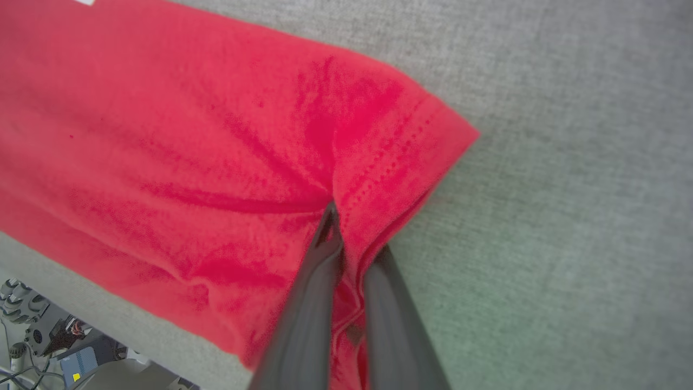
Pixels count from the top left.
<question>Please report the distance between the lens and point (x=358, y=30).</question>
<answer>0.086 metres</answer>
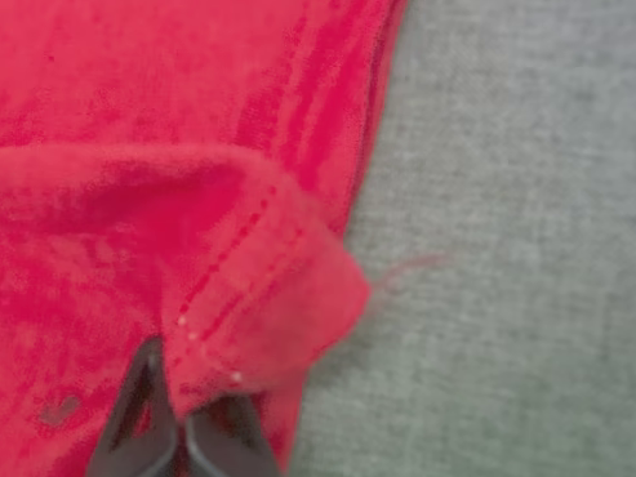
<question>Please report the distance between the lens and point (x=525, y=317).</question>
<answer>0.102 metres</answer>
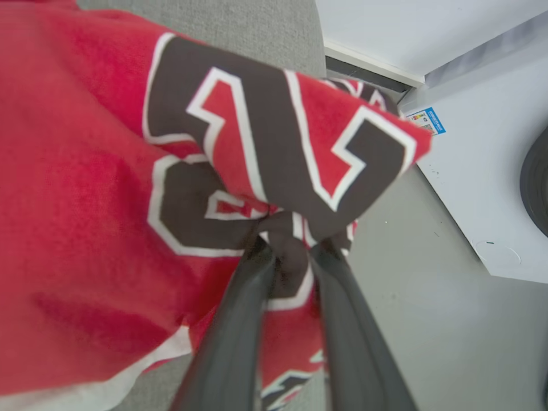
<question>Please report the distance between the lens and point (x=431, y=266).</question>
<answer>0.629 metres</answer>
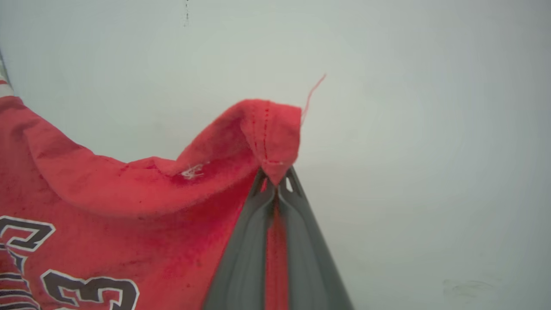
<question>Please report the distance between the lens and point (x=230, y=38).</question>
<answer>0.377 metres</answer>
